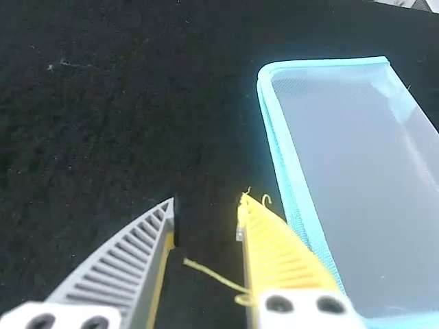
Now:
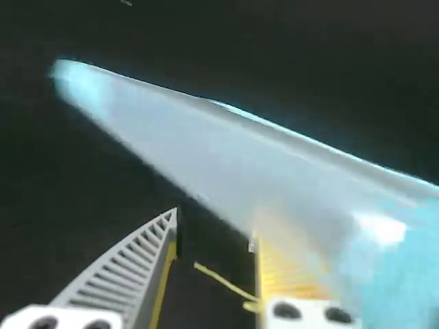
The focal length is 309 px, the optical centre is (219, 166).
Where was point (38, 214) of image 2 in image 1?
[87, 181]
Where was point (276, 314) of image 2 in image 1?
on the gripper
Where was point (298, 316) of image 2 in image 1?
on the gripper
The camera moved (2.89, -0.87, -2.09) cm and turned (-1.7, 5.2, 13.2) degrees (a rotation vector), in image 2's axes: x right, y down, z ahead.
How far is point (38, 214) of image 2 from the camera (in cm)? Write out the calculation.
Same point in image 1: (87, 181)
Lens distortion: small
Corrected for the turn = (87, 181) rotated by (1.7, -5.2, -13.2) degrees = (59, 207)
Parallax in x = 59 - 38 = 21 px
Pixels from centre = 59 - 219 = -160 px
Depth = (focal length · move right - pixels from centre · move ahead) / parallax = (309 · 2.89 - (-160) · (-2.09)) / 21 = (893.01 - 334.4) / 21 = 558.61 / 21 = 26.6 cm
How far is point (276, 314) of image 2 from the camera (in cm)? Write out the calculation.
Same point in image 1: it moves with the camera, so can't triangulate
Depth ≈ 7.5 cm
